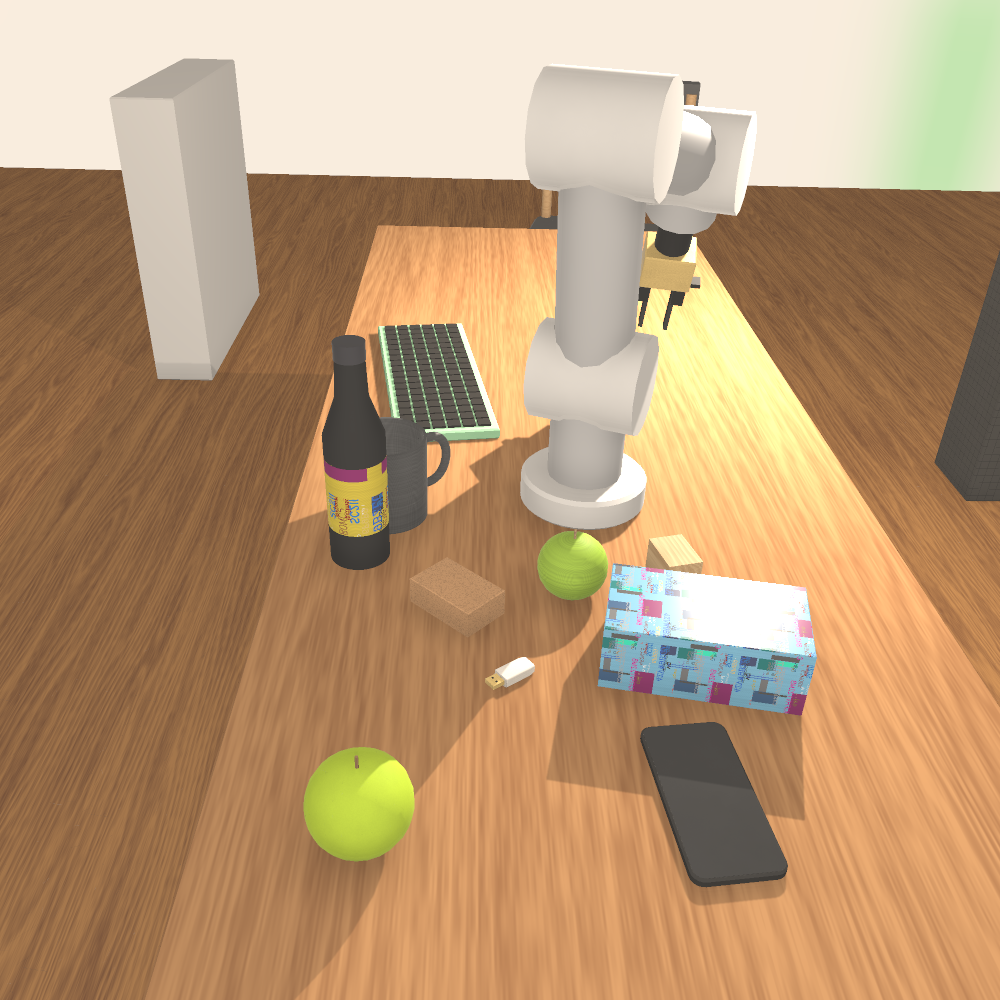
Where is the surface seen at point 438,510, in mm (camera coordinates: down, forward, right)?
(12, 1052, -68)

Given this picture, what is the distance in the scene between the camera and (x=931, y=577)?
2125 millimetres

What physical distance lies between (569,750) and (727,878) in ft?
0.515

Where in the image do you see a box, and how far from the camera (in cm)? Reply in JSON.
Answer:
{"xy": [708, 639], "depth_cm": 77.9}

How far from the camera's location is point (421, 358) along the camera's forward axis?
1360mm

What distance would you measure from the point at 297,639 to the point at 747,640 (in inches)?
15.46

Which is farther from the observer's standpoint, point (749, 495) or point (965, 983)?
point (749, 495)

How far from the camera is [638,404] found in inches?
38.29

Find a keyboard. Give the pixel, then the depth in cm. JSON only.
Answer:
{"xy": [436, 381], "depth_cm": 129.8}

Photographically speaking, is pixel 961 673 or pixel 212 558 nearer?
pixel 961 673

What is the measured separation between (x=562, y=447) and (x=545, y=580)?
0.176m

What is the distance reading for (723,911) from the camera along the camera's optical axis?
640 millimetres

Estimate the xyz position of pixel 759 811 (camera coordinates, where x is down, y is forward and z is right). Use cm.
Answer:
(22.8, 70.1, 19.0)

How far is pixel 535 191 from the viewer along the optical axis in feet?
16.113

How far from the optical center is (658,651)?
2.589ft

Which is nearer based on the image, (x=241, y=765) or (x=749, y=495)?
(x=241, y=765)

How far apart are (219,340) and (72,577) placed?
44.37 inches

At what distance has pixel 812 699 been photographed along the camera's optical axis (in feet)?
2.675

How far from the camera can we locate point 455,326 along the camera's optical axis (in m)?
1.467
